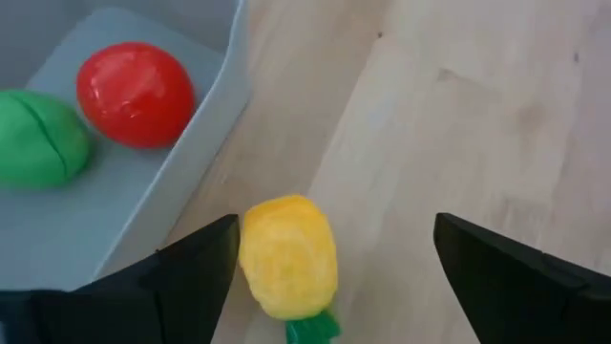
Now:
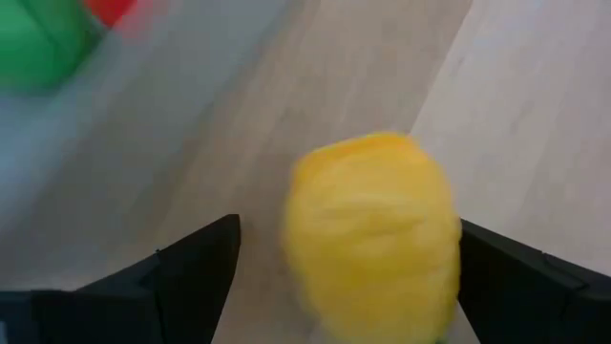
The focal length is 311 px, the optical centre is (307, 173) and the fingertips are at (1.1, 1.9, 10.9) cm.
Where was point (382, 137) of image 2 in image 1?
[290, 198]
